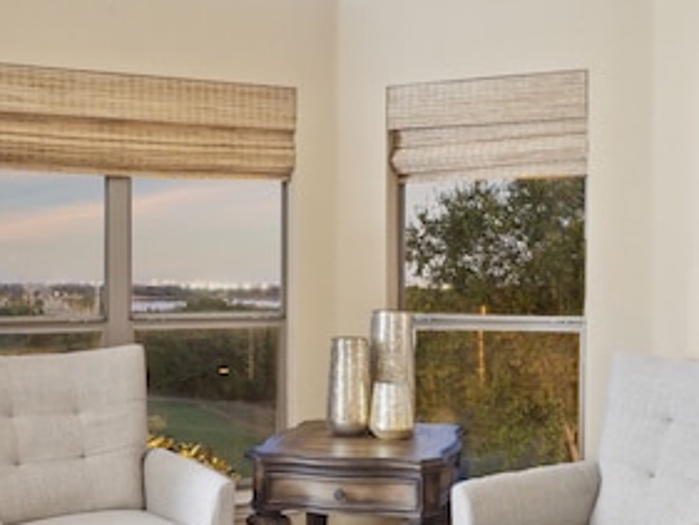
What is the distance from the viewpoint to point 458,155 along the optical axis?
393 centimetres

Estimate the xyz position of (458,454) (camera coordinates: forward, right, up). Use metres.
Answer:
(3.33, 0.39, -0.68)

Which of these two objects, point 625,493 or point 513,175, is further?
point 513,175

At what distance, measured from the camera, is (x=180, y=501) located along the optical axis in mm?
3078

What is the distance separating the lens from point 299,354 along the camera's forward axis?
4.09 m

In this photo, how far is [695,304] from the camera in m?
3.39

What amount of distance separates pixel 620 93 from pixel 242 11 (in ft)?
5.20

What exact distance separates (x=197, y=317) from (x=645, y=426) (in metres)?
1.95

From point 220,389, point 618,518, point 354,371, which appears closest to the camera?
point 618,518

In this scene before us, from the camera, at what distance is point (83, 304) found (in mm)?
3959

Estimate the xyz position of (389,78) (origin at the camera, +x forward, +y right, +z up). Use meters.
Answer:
(4.08, 0.17, 0.77)

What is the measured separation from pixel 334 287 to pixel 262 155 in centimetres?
64

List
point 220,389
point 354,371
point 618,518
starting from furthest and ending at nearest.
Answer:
point 220,389
point 354,371
point 618,518

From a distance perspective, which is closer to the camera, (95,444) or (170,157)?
(95,444)

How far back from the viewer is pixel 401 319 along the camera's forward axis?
3.51 meters

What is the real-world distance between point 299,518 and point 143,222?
56.2 inches

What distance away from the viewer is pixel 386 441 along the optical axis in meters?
3.33

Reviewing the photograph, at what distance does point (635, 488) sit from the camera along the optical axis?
2.92m

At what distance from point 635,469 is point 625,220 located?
108cm

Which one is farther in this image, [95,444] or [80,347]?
[80,347]

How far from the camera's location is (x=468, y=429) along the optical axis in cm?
406

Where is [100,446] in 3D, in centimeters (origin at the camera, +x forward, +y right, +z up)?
(334, -87, -64)

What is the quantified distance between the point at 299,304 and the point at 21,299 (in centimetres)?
112
